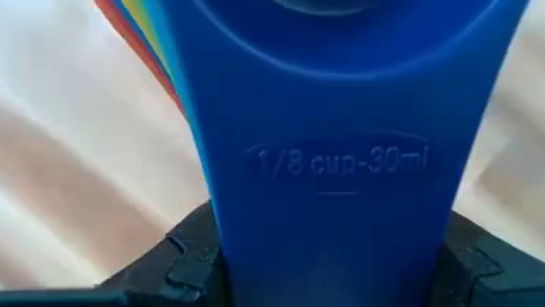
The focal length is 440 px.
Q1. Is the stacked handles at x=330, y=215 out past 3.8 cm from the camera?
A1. Yep

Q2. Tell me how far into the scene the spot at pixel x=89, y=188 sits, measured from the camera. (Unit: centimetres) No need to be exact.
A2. 26 cm

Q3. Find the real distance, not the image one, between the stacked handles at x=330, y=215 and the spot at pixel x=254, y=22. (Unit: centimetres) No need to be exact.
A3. 3 cm

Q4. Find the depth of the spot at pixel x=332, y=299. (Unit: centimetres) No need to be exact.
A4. 8 cm

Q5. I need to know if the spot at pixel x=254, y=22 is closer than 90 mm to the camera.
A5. Yep

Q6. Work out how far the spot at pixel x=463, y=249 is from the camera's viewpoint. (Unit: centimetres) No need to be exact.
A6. 7 cm

